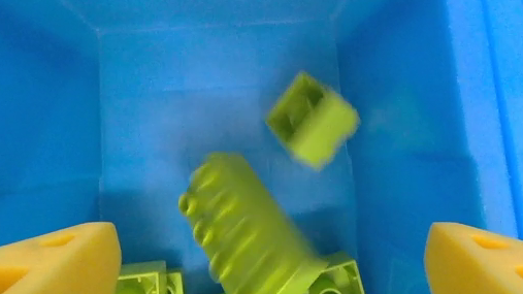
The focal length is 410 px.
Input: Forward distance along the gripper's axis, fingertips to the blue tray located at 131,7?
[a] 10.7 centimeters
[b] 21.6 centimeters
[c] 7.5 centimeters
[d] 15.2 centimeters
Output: [a] 10.7 centimeters
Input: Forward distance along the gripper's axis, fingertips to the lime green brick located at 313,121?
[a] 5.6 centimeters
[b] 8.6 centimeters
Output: [b] 8.6 centimeters
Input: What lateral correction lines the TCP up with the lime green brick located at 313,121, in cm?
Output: 1.8 centimeters right
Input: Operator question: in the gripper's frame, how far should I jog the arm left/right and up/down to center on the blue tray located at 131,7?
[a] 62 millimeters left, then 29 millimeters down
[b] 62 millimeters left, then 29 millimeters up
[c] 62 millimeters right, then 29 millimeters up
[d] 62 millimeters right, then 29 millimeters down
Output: [b] 62 millimeters left, then 29 millimeters up
